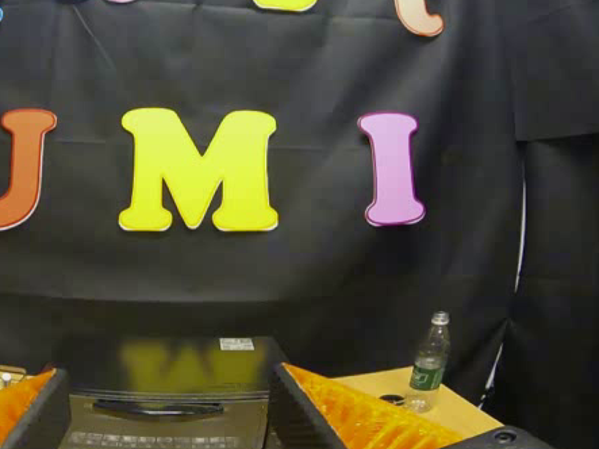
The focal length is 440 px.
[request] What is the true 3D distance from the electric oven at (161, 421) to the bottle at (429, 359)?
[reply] 43cm
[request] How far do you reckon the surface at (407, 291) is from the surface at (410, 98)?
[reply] 50cm
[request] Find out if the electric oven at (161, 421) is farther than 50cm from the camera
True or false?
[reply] false
